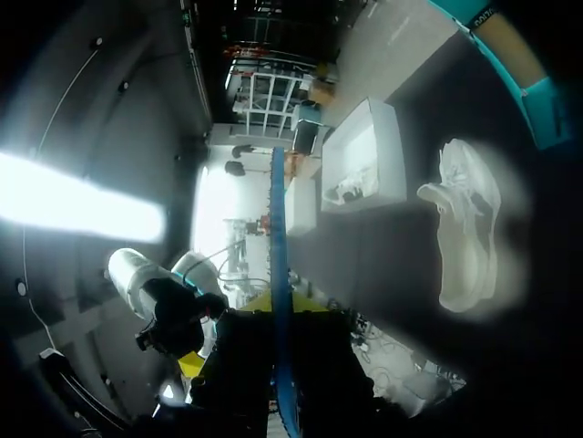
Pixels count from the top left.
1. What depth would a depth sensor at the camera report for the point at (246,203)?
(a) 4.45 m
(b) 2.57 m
a
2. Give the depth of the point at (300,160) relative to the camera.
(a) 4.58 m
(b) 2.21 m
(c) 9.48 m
a
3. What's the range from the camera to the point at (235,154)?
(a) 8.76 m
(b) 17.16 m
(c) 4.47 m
c
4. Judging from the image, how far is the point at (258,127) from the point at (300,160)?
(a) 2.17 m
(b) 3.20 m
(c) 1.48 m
c
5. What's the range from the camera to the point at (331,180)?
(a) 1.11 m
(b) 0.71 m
b
